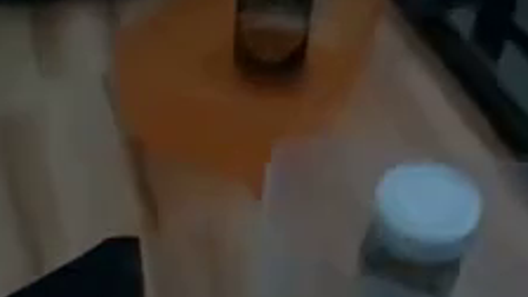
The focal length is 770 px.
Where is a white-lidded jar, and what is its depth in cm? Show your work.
Position in the image: (427, 201)
Opposite edges: (360, 259), (454, 283)
Apparent span = sqrt((454 - 360)**2 + (283 - 259)**2) = 97 px
True span ~ 4.0 cm
Distance = focal length * true span / apparent span = 770 * 4.0 / 97 = 31.8 cm
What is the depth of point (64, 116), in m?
0.499
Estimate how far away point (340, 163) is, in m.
0.496
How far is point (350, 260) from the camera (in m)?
0.434
